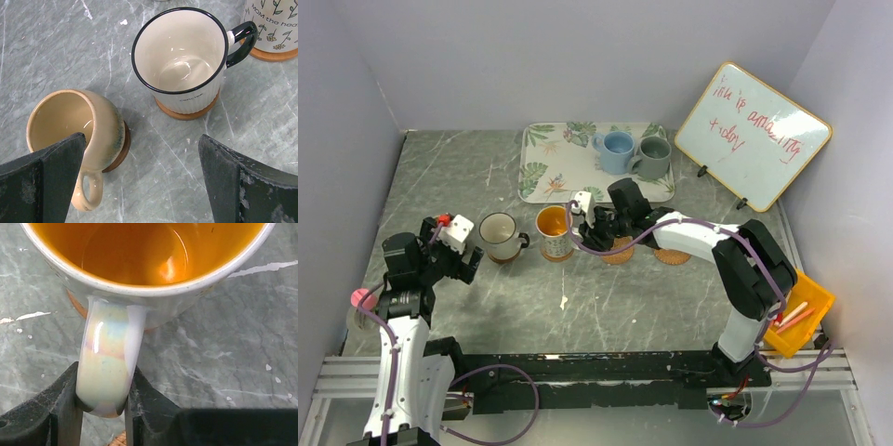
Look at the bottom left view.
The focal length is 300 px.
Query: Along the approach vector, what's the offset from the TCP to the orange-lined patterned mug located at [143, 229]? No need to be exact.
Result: 8 centimetres
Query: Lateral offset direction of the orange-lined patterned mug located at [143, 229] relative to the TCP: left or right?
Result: right
